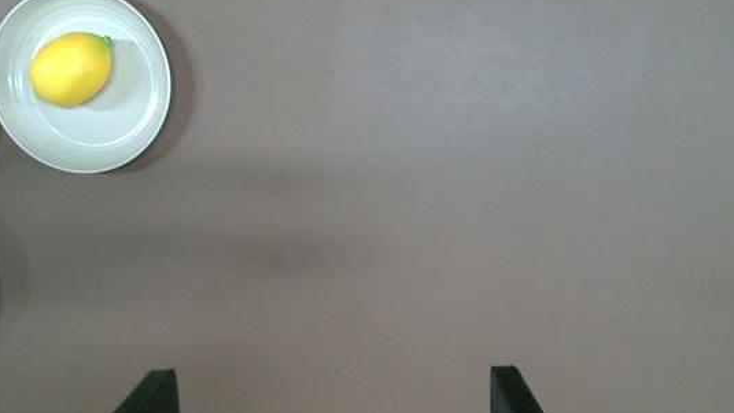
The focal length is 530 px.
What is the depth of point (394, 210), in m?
0.594
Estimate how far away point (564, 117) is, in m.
0.575
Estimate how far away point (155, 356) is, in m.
0.624
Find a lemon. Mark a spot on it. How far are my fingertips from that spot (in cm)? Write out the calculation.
Where the fingertips would meet: pixel (336, 375), depth ≈ 16.4 cm
Lemon: pixel (70, 69), depth ≈ 53.6 cm
Forward = object depth − fingertip depth = 53.6 − 16.4 = 37.2 cm
Right of the fingertips ≈ -29.5 cm
Down from the fingertips ≈ -17.4 cm
Total distance = √(forward² + right² + down²) = √(37.2² + (-29.5)² + (-17.4)²) = 50.6 cm
